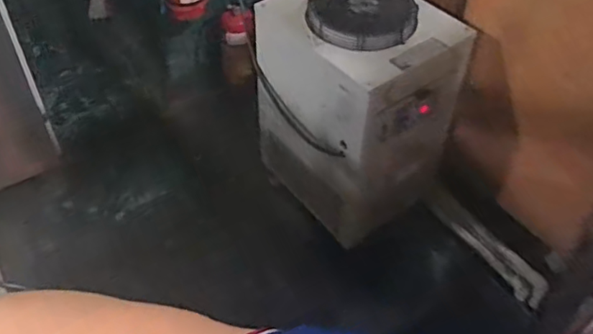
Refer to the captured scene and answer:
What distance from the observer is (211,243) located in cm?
190.7

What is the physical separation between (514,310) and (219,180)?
1026mm

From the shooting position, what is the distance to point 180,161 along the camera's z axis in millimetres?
2083

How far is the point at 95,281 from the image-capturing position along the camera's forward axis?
71.90 inches

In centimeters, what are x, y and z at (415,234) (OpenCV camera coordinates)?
(34.0, 18.9, 173.0)

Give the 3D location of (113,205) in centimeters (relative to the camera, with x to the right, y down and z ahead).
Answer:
(-61.5, 12.7, 187.5)

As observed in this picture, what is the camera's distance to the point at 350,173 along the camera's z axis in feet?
4.958

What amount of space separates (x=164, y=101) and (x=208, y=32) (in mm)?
375

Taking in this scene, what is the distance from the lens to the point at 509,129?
5.004ft

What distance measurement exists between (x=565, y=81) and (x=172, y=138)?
4.299 feet

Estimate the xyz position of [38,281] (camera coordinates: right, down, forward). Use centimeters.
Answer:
(-80.4, 35.3, 174.4)

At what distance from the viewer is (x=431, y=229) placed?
5.633 ft

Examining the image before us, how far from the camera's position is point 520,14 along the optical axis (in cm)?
131.4

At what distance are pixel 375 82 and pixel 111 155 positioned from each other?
3.892 feet

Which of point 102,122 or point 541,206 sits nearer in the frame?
point 541,206

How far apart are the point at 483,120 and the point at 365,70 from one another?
434 millimetres

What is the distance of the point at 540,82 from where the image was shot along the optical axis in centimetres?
138.7

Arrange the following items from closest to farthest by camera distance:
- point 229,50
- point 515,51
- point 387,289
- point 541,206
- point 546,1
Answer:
point 546,1 < point 515,51 < point 541,206 < point 387,289 < point 229,50

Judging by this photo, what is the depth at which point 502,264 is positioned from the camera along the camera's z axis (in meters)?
1.639

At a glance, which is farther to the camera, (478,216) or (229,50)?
(229,50)

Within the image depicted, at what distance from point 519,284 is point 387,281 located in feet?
1.147

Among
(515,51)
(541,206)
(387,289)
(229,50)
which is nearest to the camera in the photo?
(515,51)

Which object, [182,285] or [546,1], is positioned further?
[182,285]
